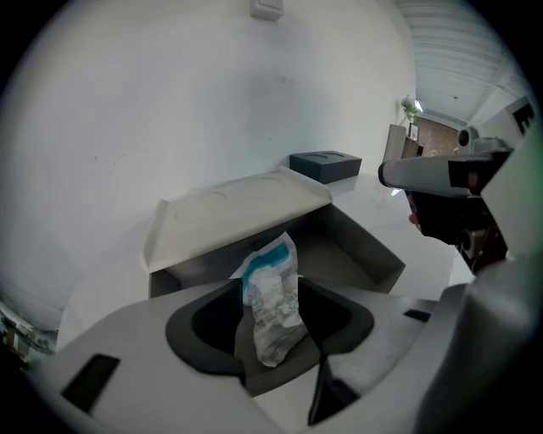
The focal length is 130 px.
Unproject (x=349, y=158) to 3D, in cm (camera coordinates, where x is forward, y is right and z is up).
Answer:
(37.9, 27.1, 20.4)

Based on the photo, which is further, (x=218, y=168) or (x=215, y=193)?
(x=218, y=168)

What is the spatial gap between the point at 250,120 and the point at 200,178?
21.3cm

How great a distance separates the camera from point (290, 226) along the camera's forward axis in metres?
0.186

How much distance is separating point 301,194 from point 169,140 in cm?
33.6

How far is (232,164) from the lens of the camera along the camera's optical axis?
349mm

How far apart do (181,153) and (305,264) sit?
37.0cm

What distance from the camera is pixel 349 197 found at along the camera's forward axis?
307 mm

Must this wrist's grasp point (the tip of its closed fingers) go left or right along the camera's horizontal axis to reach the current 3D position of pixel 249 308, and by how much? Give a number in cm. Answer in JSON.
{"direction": "left", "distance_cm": 3.0}

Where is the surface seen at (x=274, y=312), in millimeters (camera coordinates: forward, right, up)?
(99, 4, -84)

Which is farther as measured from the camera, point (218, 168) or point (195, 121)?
point (218, 168)

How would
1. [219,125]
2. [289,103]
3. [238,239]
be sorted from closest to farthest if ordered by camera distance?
[238,239] → [219,125] → [289,103]

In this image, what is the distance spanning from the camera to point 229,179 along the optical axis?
0.369 meters

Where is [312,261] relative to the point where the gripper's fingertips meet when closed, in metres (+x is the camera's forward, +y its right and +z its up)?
(0.056, 0.050, -0.006)

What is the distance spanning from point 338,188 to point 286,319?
0.361m

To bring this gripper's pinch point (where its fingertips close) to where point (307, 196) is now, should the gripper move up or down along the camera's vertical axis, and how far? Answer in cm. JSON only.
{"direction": "up", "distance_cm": 8.5}

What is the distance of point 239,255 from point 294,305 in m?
0.090

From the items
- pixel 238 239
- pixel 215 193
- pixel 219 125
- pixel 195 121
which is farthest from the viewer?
pixel 219 125

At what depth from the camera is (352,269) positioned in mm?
150

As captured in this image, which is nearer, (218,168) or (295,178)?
(295,178)

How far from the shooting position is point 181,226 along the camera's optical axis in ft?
0.457

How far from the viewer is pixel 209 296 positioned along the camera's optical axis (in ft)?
0.204

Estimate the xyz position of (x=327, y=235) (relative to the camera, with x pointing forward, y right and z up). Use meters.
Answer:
(0.199, 0.093, -0.028)

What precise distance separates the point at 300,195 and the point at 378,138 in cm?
93.0

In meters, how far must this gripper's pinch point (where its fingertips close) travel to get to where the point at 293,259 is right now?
0.040

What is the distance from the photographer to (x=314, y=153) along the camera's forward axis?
43.4 centimetres

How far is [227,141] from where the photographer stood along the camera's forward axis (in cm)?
31.0
